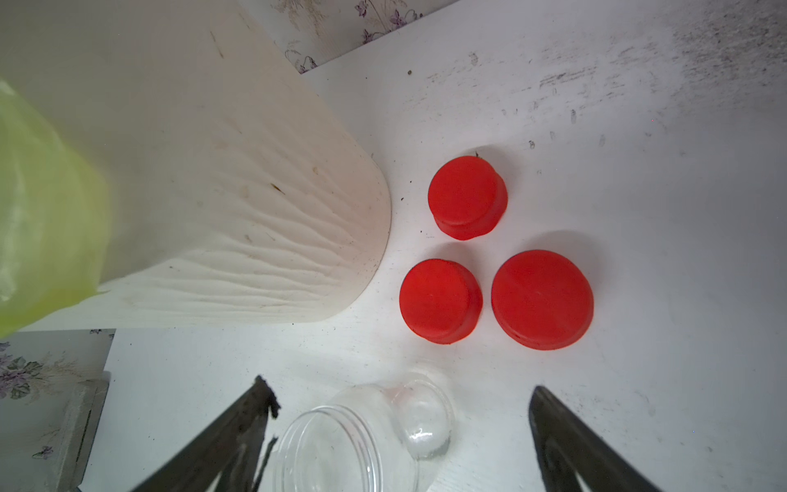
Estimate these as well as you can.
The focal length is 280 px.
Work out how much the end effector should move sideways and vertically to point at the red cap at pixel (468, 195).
right by 6.2 cm, then up by 1.5 cm
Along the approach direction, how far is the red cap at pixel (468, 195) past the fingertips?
17.5 cm
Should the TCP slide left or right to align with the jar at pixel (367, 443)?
left
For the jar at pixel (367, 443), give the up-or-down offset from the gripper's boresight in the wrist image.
down by 5.5 cm
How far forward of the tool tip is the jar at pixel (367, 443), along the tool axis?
1.8 cm
